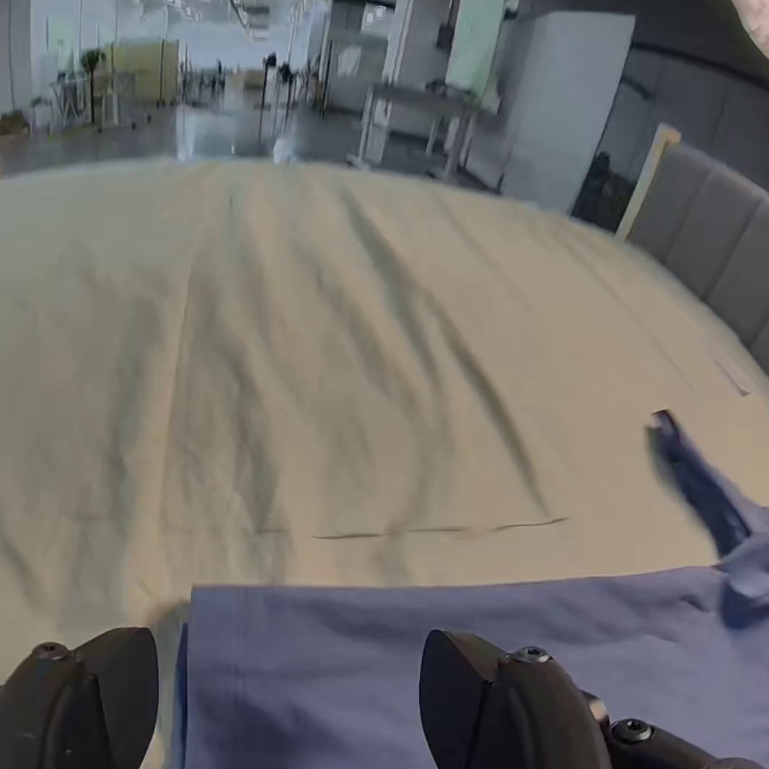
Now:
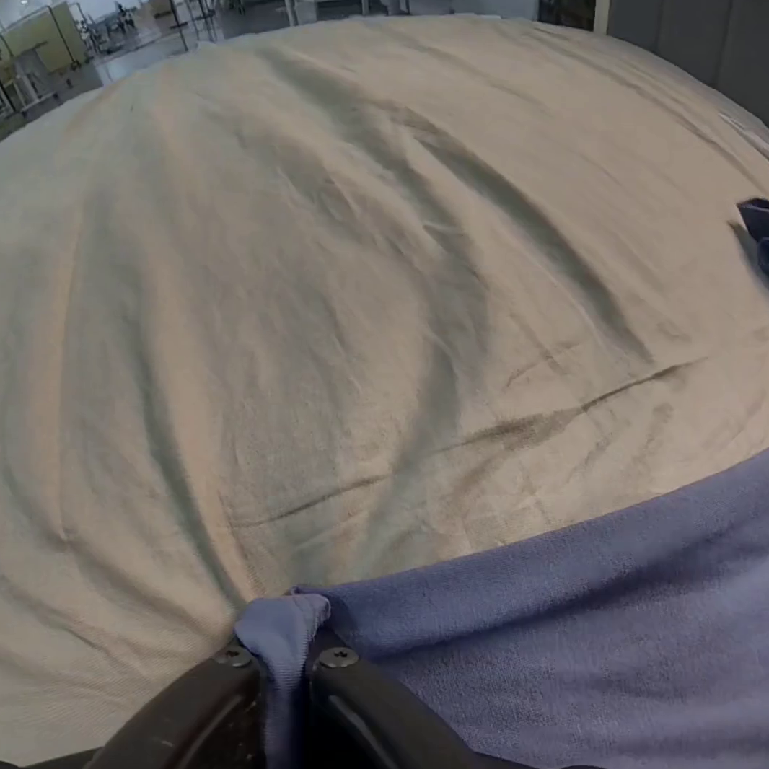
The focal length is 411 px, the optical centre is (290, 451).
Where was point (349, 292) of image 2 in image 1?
[376, 428]
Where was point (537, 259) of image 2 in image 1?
[493, 436]
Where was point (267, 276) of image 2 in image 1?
[328, 401]
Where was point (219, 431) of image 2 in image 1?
[287, 487]
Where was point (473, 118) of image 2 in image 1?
[483, 319]
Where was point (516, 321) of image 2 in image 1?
[469, 471]
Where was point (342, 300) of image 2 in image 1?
[371, 432]
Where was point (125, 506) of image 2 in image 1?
[217, 513]
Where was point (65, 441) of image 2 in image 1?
[173, 459]
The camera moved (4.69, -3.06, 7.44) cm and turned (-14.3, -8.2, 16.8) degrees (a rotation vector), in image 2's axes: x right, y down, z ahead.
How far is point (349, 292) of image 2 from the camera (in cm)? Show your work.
In image 1: (376, 428)
Lens distortion: too large to triangulate
Depth by eye ≈ 14.0 cm
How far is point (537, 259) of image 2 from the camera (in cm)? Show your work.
In image 1: (493, 436)
Lens distortion: too large to triangulate
Depth by eye ≈ 13.5 cm
